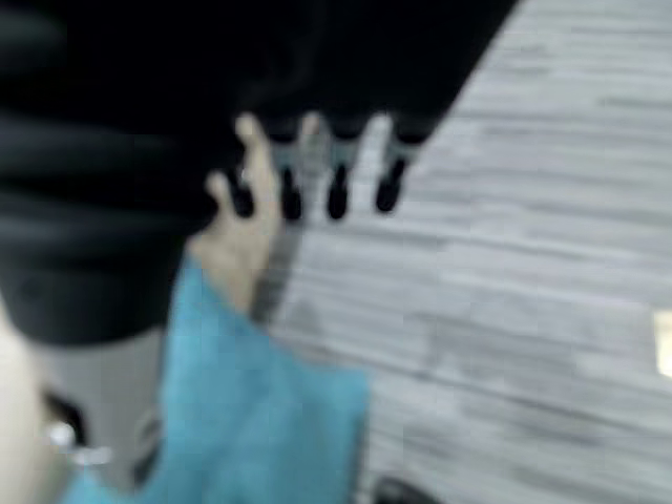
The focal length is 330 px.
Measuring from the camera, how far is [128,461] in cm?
12.6

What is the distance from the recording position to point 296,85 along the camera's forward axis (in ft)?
0.226

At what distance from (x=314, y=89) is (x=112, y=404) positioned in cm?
10.0

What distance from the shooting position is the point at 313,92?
7.7 cm

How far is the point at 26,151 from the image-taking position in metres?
0.050

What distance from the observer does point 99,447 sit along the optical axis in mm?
115

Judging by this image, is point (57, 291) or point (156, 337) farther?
point (156, 337)

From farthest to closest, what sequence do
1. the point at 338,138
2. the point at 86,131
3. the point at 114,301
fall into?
the point at 338,138 → the point at 114,301 → the point at 86,131

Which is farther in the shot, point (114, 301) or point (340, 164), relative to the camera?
point (340, 164)

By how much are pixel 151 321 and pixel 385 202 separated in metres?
0.105

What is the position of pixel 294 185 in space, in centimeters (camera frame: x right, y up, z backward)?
(-1.2, 3.9, -15.4)

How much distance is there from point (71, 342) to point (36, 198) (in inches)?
1.51

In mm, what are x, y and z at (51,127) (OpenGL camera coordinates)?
(-40, 21, -49)

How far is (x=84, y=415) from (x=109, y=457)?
4.1cm

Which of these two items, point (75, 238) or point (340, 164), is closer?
point (75, 238)

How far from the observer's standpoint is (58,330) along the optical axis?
0.074 m

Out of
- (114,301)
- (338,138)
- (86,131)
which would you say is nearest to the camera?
(86,131)

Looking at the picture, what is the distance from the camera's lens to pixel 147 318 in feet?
0.269

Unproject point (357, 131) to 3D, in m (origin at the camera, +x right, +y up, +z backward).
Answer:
(0.012, 0.042, -0.103)

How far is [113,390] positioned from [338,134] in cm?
10.3

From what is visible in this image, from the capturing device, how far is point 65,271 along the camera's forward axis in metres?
0.065

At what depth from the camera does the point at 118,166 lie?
0.055 metres

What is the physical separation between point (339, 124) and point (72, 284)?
76 millimetres
